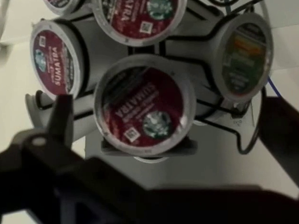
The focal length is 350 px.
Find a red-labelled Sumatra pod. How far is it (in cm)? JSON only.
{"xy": [146, 108], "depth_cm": 16.8}
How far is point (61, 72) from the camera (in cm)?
19.9
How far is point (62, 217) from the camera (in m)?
0.10
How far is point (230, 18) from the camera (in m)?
0.19
